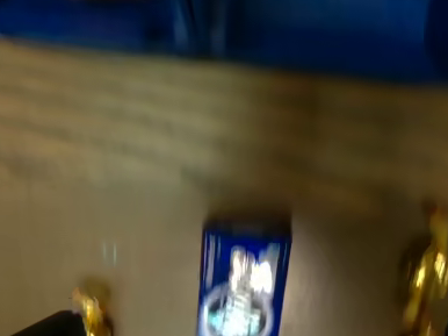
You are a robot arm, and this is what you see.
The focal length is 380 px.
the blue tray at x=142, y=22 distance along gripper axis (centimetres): 8.5
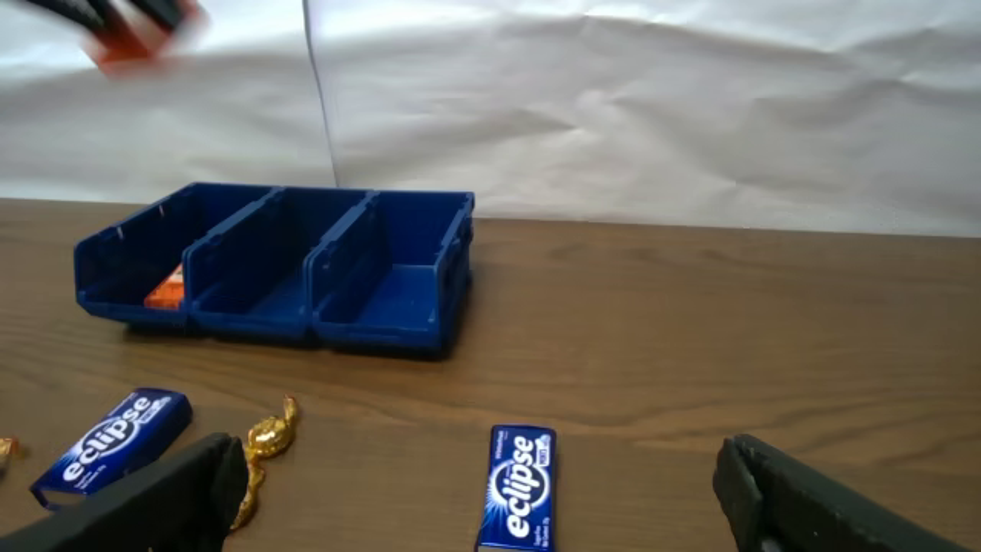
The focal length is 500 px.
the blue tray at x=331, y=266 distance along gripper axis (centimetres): 27.6
